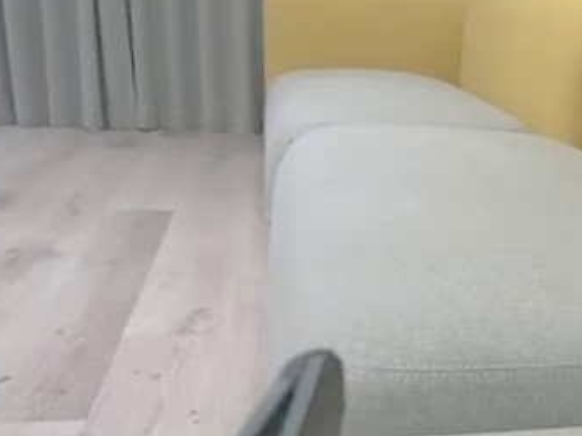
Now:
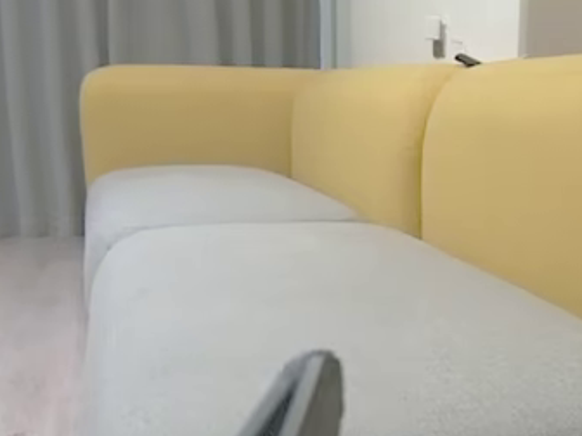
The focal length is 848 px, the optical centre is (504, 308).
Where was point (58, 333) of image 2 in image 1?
[235, 221]
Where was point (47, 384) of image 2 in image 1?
[226, 268]
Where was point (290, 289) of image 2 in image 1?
[467, 189]
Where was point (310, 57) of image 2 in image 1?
out of view
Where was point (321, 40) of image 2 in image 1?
out of view
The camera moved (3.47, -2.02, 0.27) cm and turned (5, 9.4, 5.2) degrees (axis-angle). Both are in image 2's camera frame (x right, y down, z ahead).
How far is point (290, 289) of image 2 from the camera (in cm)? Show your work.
In image 1: (467, 189)
Lens distortion: small
Without the rotation = (467, 189) rotated by (-5, -9.4, -5.2) degrees = (319, 272)
Shift in x = 319 − 290 = 29 px
Pixels from centre = 319 − 504 = -185 px
Depth = (focal length × move right − pixels from centre × move ahead) / shift = (848 × 3.47 − (-185) × 0.27) / 29 = (2942.56 − (-49.95)) / 29 = 2992.51 / 29 = 103.2 cm
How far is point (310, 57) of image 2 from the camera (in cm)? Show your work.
In image 1: out of view, so can't triangulate
Depth by eye ≈ 374.2 cm
